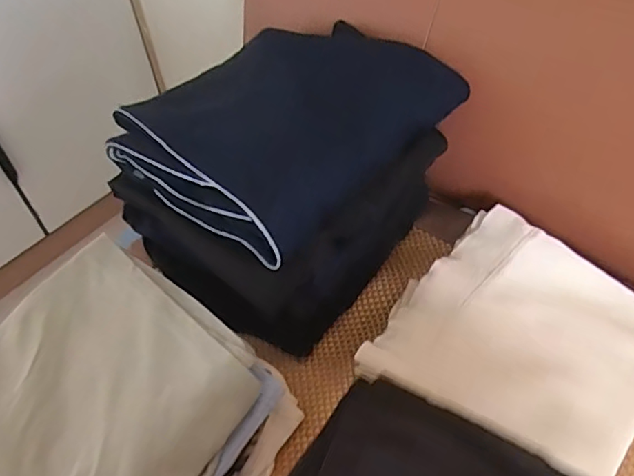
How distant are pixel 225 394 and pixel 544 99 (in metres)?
0.480

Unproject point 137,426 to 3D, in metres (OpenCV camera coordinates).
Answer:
(-0.140, 0.147, 0.416)

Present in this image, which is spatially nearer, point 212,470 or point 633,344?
point 212,470

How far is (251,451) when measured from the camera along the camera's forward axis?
0.459m

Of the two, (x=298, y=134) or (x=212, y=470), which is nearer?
(x=212, y=470)

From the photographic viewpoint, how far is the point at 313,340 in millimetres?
535

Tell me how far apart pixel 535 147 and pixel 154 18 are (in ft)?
2.814

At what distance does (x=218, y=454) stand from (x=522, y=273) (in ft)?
1.067

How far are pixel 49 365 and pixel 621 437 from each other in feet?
1.616

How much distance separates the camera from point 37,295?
52.1 cm

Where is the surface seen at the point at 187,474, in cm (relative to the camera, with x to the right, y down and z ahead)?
(-9.6, 17.6, 39.7)

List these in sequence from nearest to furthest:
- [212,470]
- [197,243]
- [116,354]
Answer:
[212,470], [116,354], [197,243]

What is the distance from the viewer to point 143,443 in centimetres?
40.7

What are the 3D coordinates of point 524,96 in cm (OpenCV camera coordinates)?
(24.1, -16.5, 62.2)

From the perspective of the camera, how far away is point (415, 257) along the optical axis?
24.23 inches

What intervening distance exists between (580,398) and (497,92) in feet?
1.170

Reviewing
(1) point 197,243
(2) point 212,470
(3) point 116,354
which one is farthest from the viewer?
(1) point 197,243

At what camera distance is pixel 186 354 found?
1.435ft

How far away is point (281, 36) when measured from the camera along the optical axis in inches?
23.85

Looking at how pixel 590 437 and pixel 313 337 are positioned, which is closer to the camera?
pixel 590 437

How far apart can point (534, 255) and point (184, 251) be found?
346 millimetres

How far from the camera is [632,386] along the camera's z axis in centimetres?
46.6

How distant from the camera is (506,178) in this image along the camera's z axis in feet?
2.110
